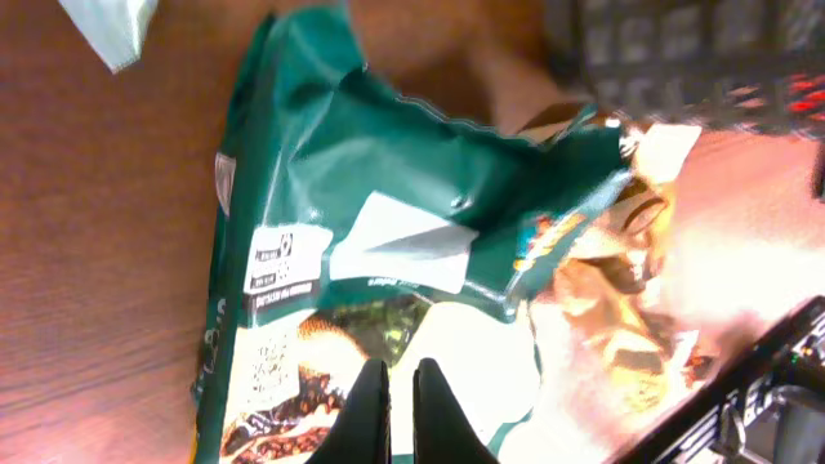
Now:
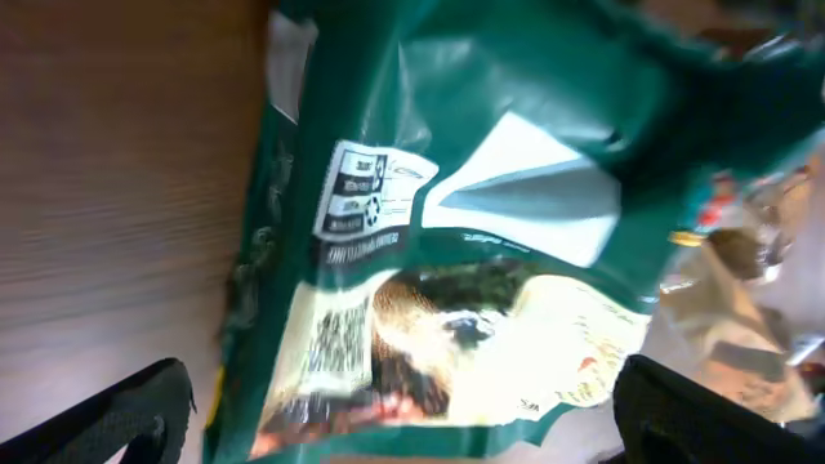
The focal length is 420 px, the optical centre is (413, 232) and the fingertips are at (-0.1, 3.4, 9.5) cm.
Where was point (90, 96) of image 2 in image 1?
[80, 218]
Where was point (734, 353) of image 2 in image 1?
[629, 357]
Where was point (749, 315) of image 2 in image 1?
[633, 323]
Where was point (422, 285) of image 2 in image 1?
[336, 320]
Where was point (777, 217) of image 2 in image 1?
[651, 241]
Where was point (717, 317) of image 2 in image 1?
[614, 329]
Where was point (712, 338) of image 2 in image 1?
[613, 347]
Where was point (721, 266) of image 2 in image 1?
[609, 286]
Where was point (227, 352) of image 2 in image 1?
[199, 400]
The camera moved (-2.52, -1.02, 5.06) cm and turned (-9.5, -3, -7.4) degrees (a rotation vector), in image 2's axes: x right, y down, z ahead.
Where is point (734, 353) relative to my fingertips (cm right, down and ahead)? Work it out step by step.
In image 1: (629, 357)
Lens distortion: small
Without the rotation = (629, 357) rotated by (9.5, 3, 7.4) degrees = (635, 314)
Shift in x = 635 - 734 = -99 px
Pixels from centre = 635 - 413 = 222 px
Depth = (focal length × move right - pixels from centre × move ahead) / shift = (420 × (-2.52) - 222 × 5.06) / (-99) = (-1058.4 - 1123.32) / (-99) = -2181.72 / (-99) = 22.0 cm
Right of the camera ≈ 17.1 cm
Down from the camera ≈ 6.4 cm
Offset = (right, down, depth) - fingertips = (17.1, 6.4, 22.0) - (-0.1, 3.4, 9.5) = (17.2, 3.0, 12.5) cm
Between the fingers? no
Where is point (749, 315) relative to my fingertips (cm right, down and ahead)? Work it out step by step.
In image 1: (633, 323)
Lens distortion: small
Without the rotation = (633, 323) rotated by (9.5, 3, 7.4) degrees = (646, 282)
Shift in x = 646 - 749 = -103 px
Pixels from centre = 646 - 413 = 233 px
Depth = (focal length × move right - pixels from centre × move ahead) / shift = (420 × (-2.52) - 233 × 5.06) / (-103) = (-1058.4 - 1178.98) / (-103) = -2237.38 / (-103) = 21.7 cm
Right of the camera ≈ 17.6 cm
Down from the camera ≈ 4.3 cm
Offset = (right, down, depth) - fingertips = (17.6, 4.3, 21.7) - (-0.1, 3.4, 9.5) = (17.7, 0.9, 12.2) cm
Between the fingers? no
